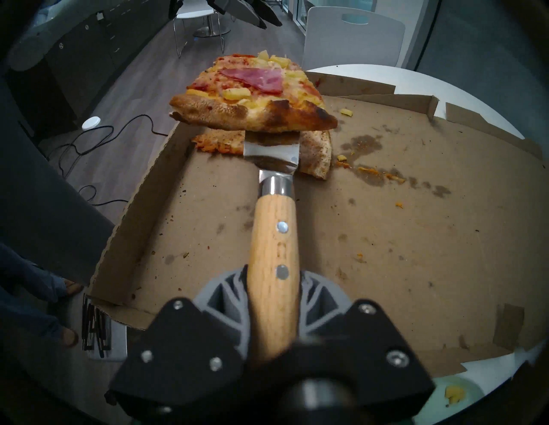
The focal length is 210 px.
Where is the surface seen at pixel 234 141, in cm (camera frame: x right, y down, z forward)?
(-5.2, -9.4, 29.2)

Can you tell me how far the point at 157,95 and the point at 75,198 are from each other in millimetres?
1984

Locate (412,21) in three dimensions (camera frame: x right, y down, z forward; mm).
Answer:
(695, -925, 783)

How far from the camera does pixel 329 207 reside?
24.9 centimetres

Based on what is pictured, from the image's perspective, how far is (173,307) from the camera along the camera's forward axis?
76 millimetres

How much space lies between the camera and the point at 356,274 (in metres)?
0.206

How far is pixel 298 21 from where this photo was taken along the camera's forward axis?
2.912 meters

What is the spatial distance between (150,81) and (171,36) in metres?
1.584

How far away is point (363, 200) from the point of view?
255 mm

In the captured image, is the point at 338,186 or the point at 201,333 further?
the point at 338,186

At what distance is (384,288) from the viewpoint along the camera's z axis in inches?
7.81

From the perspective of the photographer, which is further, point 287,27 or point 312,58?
point 287,27

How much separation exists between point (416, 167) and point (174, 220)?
13.46 inches

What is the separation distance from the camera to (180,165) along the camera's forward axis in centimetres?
27.6

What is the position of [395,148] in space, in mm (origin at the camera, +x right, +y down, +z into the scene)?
(195, -93, 311)

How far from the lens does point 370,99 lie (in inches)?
14.87

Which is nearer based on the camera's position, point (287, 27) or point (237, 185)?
point (237, 185)

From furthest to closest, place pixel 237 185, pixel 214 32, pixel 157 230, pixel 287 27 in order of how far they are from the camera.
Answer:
pixel 287 27 > pixel 214 32 > pixel 237 185 > pixel 157 230

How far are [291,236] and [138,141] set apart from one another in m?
1.697

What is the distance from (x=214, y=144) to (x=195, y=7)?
2.899 meters

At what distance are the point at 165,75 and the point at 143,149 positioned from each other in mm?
1127

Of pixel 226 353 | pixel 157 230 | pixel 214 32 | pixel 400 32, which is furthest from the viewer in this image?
pixel 214 32

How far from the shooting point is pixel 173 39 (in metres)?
2.582
